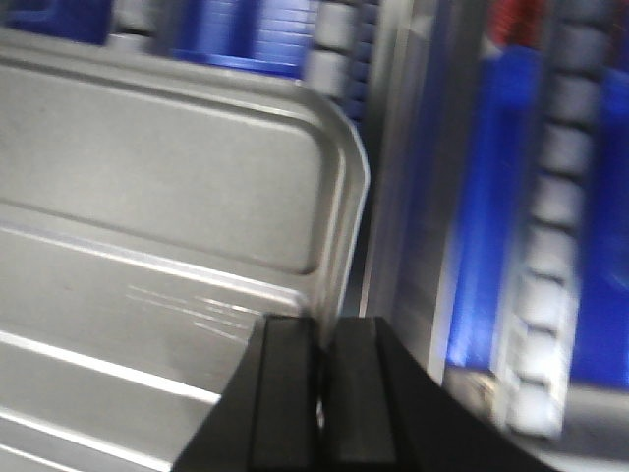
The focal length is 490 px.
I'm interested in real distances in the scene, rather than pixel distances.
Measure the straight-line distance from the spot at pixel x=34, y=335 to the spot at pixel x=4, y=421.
2.8cm.
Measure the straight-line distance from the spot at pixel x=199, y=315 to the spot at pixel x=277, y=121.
5.6cm.
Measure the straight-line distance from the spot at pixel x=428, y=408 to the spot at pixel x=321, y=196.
6.4cm.
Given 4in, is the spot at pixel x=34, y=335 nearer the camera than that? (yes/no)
No.
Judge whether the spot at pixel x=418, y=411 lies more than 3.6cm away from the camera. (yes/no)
Yes.
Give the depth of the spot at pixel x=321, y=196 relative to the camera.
12.7cm.
